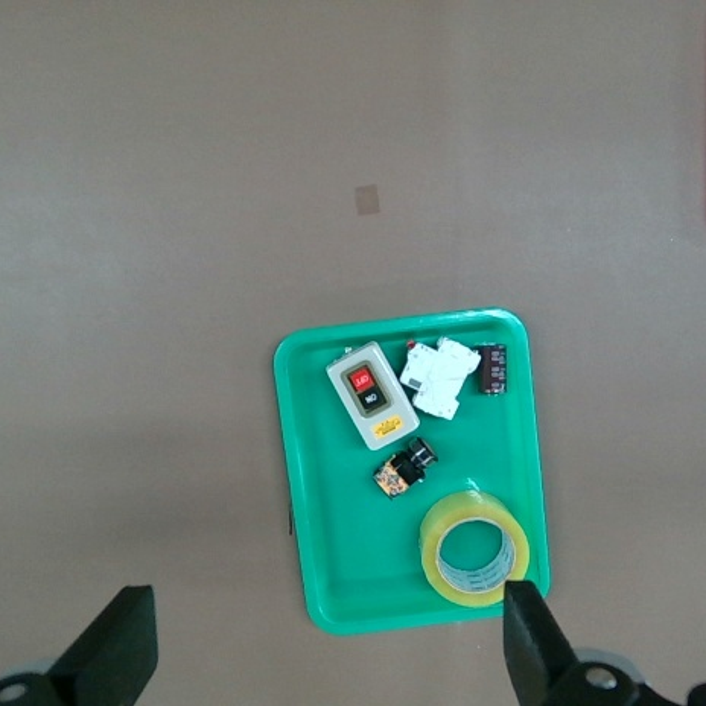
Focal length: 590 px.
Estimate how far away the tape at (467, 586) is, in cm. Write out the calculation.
Actual size: about 11.1 cm
Opposite edges: (433, 586), (508, 511)
Size in the image = sqrt((508 - 433)^2 + (586 - 511)^2) = 106 px
Distance from the camera = focal length * actual size / size in the image = 590 * 11.1 / 106 = 61.8 cm
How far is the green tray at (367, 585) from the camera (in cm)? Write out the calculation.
Actual size: about 33.0 cm
Opposite edges: (396, 319), (432, 623)
Size in the image = sqrt((432 - 396)^2 + (623 - 319)^2) = 306 px
Distance from the camera = focal length * actual size / size in the image = 590 * 33.0 / 306 = 63.6 cm
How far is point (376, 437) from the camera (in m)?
0.59
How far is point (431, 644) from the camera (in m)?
0.67
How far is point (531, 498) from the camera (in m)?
0.63
